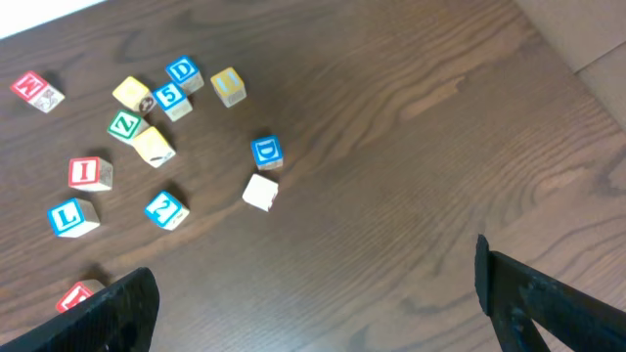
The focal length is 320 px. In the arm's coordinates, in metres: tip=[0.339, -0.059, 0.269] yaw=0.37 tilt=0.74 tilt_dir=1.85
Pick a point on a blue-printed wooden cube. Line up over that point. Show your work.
Blue-printed wooden cube: at (266, 146)
Spot straight below the gripper: (291, 280)
Error right in the image ≈ -0.033 m
Error up in the image ≈ 0.150 m
Image right, in the arm's axes = (cos(yaw), sin(yaw)) = (cos(0.37), sin(0.37)) = (0.932, 0.362)
Image up, in the arm's axes = (-sin(yaw), cos(yaw)) = (-0.362, 0.932)
Move = error right × image right + error up × image up = -0.033 × (0.932, 0.362) + 0.150 × (-0.362, 0.932) = (-0.085, 0.128) m
Goal = tip + move = (0.339, -0.059) + (-0.085, 0.128) = (0.254, 0.069) m
Distance to move = √((-0.085)² + 0.128²) = 0.154 m
Already lined up (within 0.02 m)? 0.154 ≥ 0.02, so no
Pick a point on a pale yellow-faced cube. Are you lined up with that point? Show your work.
Pale yellow-faced cube: at (229, 87)
Spot straight below the gripper: (291, 280)
Error right in the image ≈ -0.082 m
Error up in the image ≈ 0.226 m
Image right, in the arm's axes = (cos(yaw), sin(yaw)) = (cos(0.37), sin(0.37)) = (0.932, 0.362)
Image up, in the arm's axes = (-sin(yaw), cos(yaw)) = (-0.362, 0.932)
Move = error right × image right + error up × image up = -0.082 × (0.932, 0.362) + 0.226 × (-0.362, 0.932) = (-0.158, 0.181) m
Goal = tip + move = (0.339, -0.059) + (-0.158, 0.181) = (0.181, 0.122) m
Distance to move = √((-0.158)² + 0.181²) = 0.240 m
Lined up (within 0.02 m)? 0.240 ≥ 0.02, so no
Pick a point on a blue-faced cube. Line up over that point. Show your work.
Blue-faced cube: at (166, 211)
Spot straight below the gripper: (291, 280)
Error right in the image ≈ -0.135 m
Error up in the image ≈ 0.070 m
Image right, in the arm's axes = (cos(yaw), sin(yaw)) = (cos(0.37), sin(0.37)) = (0.932, 0.362)
Image up, in the arm's axes = (-sin(yaw), cos(yaw)) = (-0.362, 0.932)
Move = error right × image right + error up × image up = -0.135 × (0.932, 0.362) + 0.070 × (-0.362, 0.932) = (-0.151, 0.016) m
Goal = tip + move = (0.339, -0.059) + (-0.151, 0.016) = (0.188, -0.043) m
Distance to move = √((-0.151)² + 0.016²) = 0.152 m
Already lined up (within 0.02 m)? 0.152 ≥ 0.02, so no
